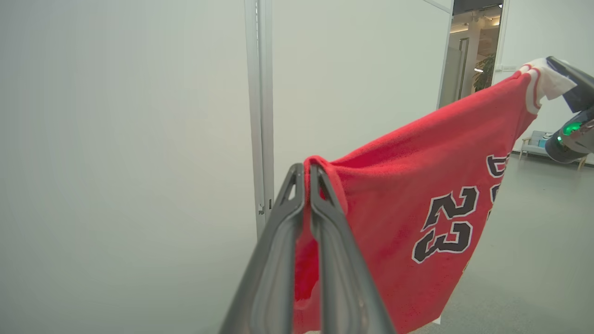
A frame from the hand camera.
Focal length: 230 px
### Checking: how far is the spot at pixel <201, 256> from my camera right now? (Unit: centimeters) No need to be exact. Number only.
59

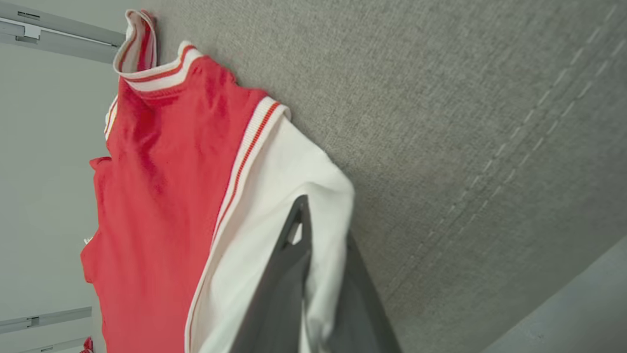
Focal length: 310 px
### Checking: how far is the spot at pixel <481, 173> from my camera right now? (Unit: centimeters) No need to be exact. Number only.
9

